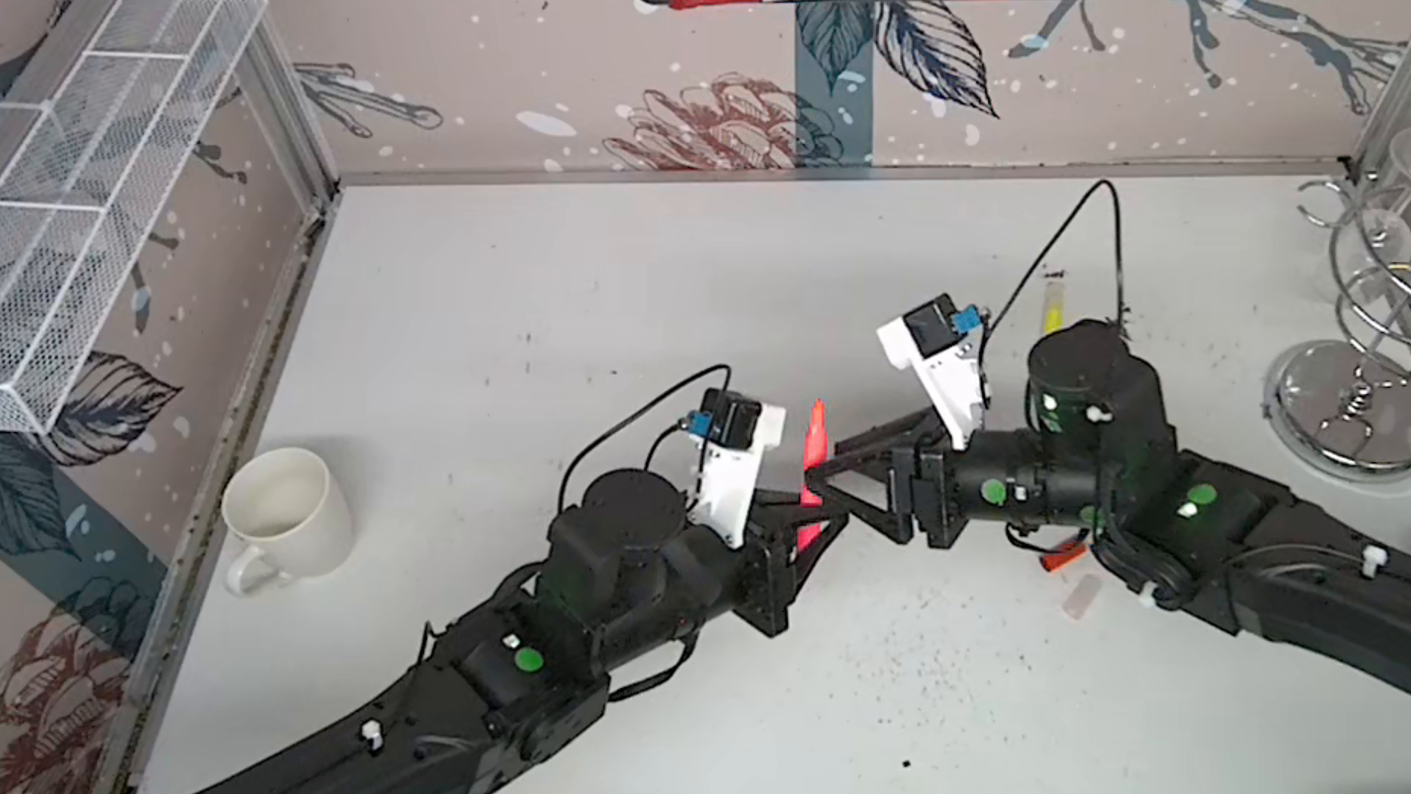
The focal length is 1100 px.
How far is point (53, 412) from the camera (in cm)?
67.7
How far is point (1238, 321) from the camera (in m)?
1.10
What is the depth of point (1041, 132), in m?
1.25
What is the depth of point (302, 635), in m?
0.92
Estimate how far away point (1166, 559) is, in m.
0.59
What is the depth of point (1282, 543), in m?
0.57
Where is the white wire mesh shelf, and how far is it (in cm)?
(6, 320), 71.7 cm
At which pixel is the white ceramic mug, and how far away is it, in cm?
(290, 514), 88.6 cm
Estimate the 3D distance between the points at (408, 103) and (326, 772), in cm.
83.7
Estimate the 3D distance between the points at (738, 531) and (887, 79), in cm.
64.8
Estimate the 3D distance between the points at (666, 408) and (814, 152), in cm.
73.1
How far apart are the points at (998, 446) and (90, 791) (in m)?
0.77
